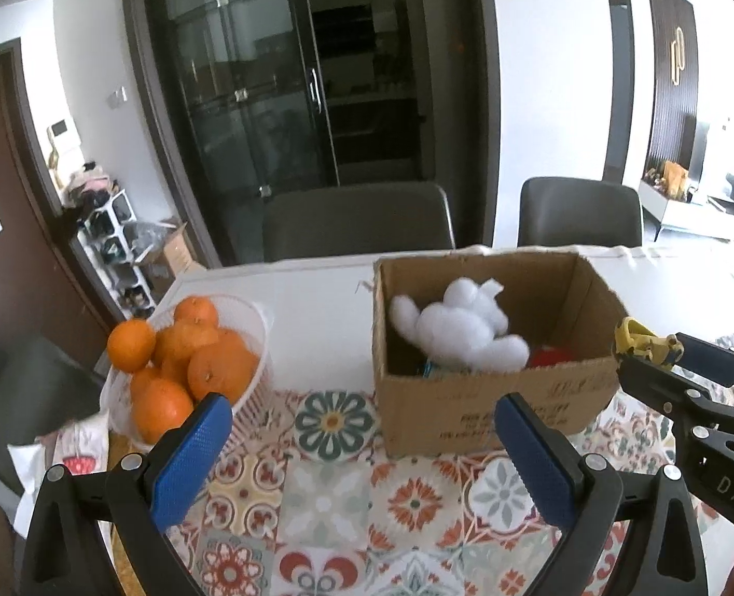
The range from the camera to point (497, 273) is 31.3cm.
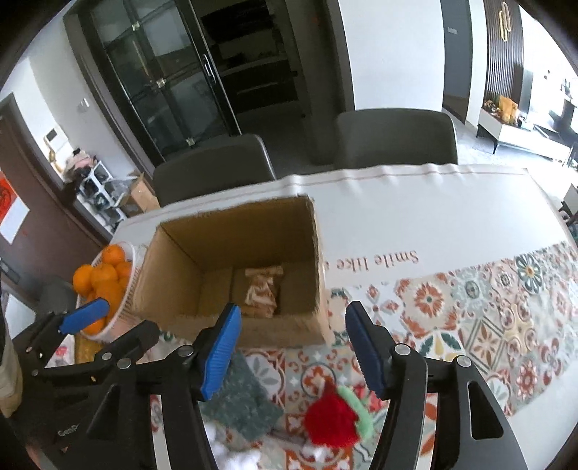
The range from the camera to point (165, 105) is 105.0cm.
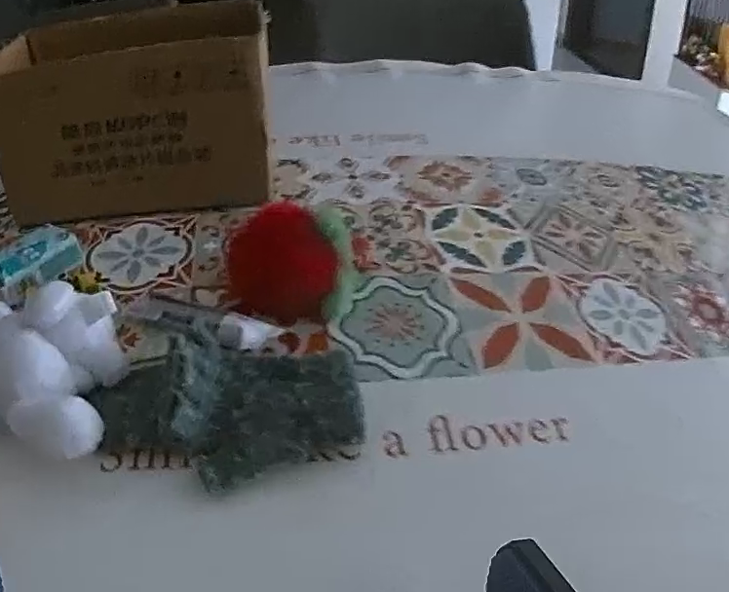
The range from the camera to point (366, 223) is 48.6cm.
